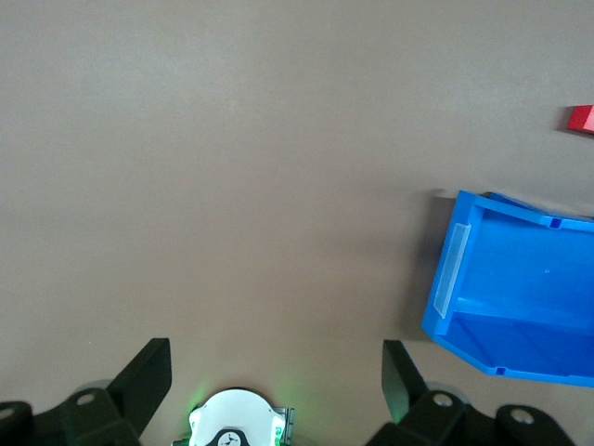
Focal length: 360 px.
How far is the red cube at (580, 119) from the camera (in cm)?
54.0
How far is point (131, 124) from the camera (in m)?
0.54
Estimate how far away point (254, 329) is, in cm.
63.9
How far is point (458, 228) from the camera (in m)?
0.54
